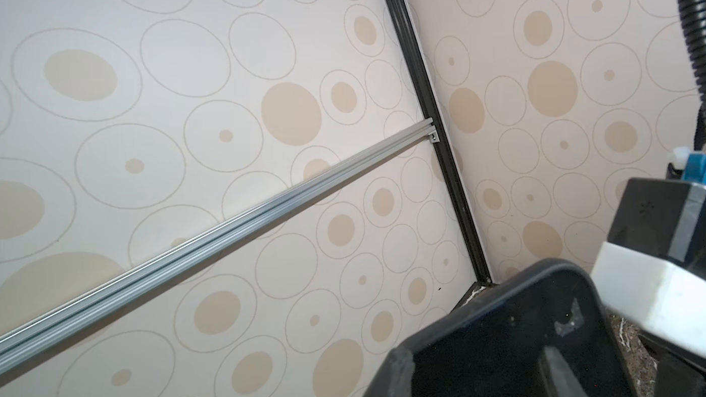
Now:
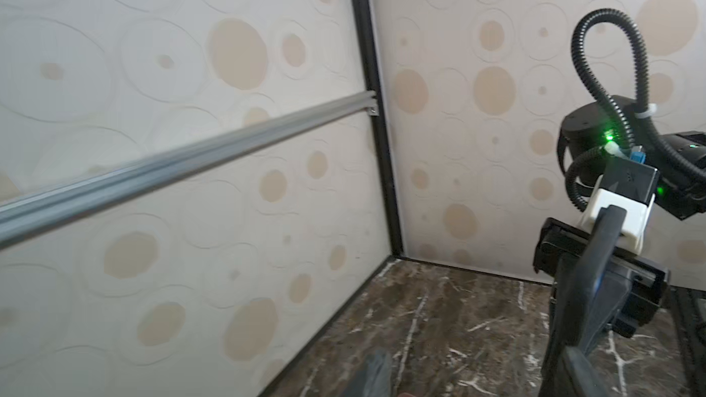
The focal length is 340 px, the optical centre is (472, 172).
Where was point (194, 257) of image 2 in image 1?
[274, 308]
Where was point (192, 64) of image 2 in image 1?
[250, 132]
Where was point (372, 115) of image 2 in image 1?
[434, 142]
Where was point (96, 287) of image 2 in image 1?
[191, 345]
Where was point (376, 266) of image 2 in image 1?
[461, 295]
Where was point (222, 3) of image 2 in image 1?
[270, 71]
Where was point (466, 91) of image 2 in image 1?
[522, 97]
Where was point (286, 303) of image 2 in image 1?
[370, 342]
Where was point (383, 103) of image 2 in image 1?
[444, 128]
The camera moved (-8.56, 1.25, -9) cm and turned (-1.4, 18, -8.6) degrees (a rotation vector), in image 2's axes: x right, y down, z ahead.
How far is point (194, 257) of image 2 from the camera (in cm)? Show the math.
Same point in image 1: (274, 308)
Lens distortion: small, but non-square pixels can throw off triangulation
Estimated depth ≈ 53.2 cm
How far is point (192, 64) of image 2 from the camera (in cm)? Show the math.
Same point in image 1: (250, 132)
Lens distortion: small
With the camera's turn undone = (250, 132) rotated by (1.4, -18, 8.6) degrees = (62, 55)
Disparity in x = 62 − 192 = -130 px
Pixels from centre = 62 − 472 = -410 px
Depth = (focal length × move right − pixels from centre × move ahead) / disparity = (340 × (-8.56) − (-410) × (-9)) / (-130) = (-2910.4 − 3690) / (-130) = -6600.4 / (-130) = 50.8 cm
